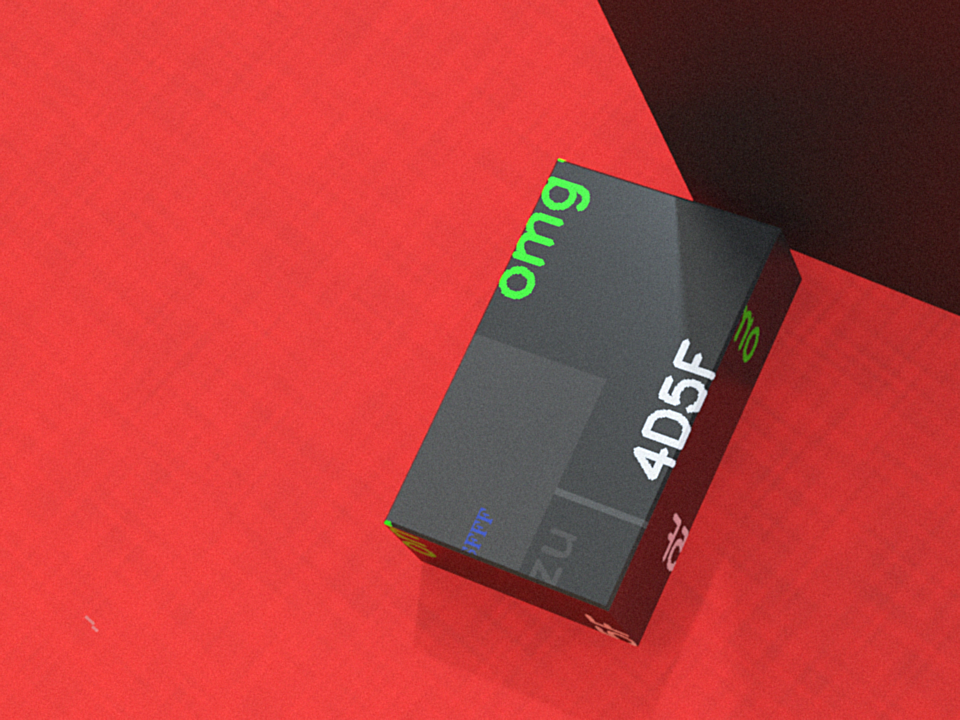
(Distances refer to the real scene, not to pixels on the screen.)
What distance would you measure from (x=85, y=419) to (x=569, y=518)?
0.143 m

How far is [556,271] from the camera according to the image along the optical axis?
582 millimetres

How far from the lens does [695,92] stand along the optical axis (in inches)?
21.21

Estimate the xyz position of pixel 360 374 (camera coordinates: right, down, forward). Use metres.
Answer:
(-0.029, 0.004, 0.621)

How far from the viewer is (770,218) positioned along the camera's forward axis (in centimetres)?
58.8

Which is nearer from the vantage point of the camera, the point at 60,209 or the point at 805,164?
the point at 805,164

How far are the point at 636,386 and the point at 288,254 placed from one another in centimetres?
11.5

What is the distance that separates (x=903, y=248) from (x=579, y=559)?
0.099 meters

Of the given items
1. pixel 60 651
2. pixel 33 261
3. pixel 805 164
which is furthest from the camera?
pixel 33 261

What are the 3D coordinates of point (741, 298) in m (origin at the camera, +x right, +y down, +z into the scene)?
(0.058, -0.014, 0.567)

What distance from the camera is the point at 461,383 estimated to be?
0.578 m

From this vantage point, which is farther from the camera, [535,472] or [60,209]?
[60,209]

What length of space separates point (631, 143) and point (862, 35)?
0.522ft

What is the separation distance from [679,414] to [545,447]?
3.1 cm

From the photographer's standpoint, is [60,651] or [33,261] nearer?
[60,651]

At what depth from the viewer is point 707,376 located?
56.2 centimetres

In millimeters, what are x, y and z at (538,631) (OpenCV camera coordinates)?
(13, 62, 583)

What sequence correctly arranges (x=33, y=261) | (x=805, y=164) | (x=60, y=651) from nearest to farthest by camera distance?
1. (x=805, y=164)
2. (x=60, y=651)
3. (x=33, y=261)

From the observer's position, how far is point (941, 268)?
56.0cm

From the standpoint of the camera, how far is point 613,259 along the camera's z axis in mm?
579

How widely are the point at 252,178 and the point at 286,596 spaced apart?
113 mm

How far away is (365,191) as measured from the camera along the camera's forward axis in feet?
2.098

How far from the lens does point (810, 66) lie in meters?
0.494
